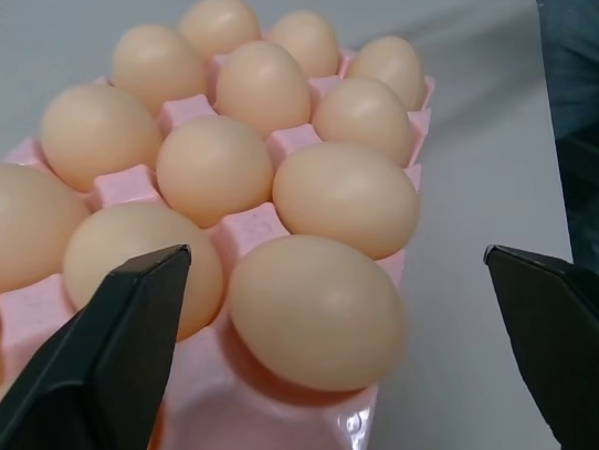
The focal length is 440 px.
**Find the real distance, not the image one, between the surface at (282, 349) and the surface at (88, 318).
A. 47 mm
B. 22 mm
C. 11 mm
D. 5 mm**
A

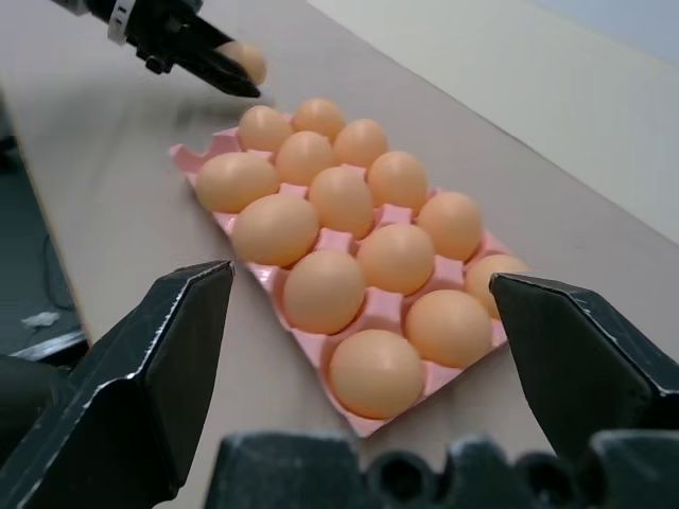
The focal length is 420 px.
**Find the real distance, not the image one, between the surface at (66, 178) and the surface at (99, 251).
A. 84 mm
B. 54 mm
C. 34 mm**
A

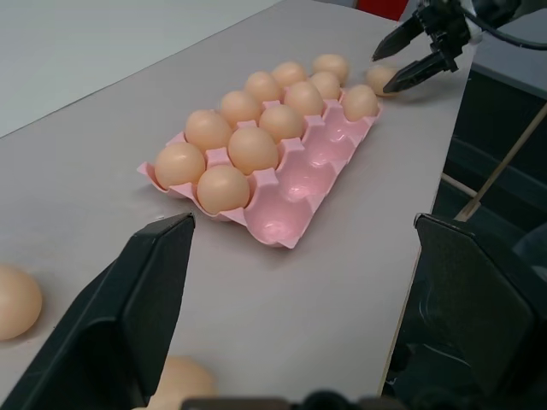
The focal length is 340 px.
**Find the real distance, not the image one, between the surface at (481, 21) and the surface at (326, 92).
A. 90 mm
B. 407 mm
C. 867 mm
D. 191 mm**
D

